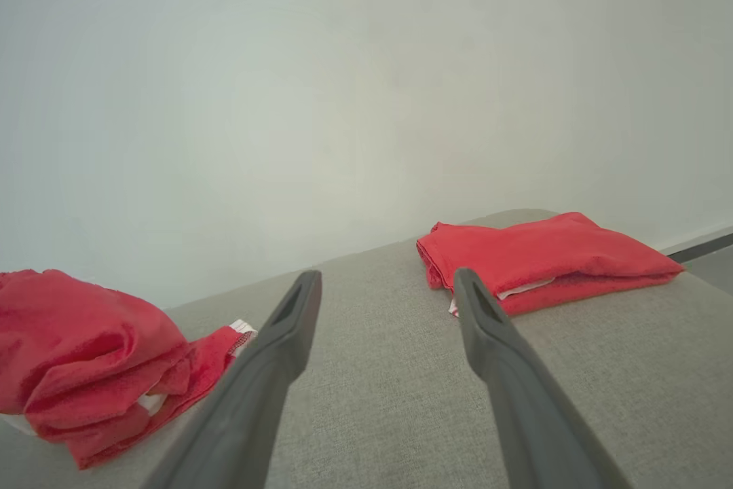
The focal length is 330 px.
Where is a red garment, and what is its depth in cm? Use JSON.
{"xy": [560, 248], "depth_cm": 30.1}
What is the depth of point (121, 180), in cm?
52.7
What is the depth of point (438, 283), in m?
0.333
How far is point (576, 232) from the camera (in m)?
0.330
